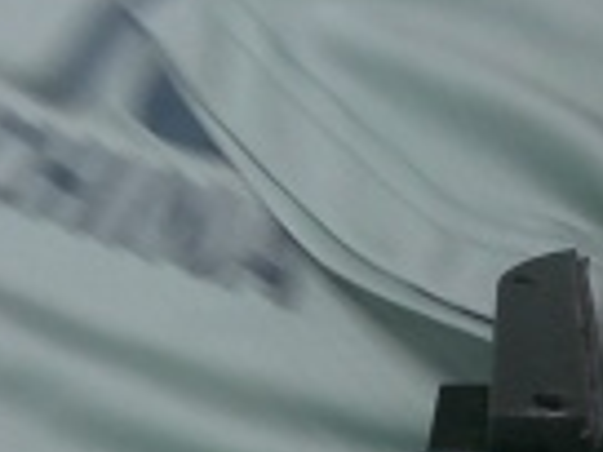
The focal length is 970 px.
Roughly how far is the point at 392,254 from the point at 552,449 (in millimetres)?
81

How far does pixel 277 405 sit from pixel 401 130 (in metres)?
0.052

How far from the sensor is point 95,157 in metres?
0.188

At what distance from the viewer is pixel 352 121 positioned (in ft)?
0.565

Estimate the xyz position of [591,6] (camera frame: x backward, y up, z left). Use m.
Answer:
(-0.168, 0.040, -0.052)

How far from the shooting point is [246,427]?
147 millimetres

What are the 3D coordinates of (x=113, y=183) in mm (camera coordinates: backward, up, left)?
(-183, 7, 32)

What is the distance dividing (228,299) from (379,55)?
0.053 meters

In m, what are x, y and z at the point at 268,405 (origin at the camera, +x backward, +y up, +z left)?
(-0.148, -0.027, 0.004)

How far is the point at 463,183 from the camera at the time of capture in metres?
0.158

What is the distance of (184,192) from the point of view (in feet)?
0.580

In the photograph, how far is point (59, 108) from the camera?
0.197 meters

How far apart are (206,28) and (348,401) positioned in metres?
0.086

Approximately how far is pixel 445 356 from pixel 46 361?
66 millimetres

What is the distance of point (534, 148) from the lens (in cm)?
15.7

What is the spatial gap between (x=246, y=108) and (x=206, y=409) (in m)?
0.058

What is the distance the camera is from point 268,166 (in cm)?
17.3

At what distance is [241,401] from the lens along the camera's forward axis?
150mm
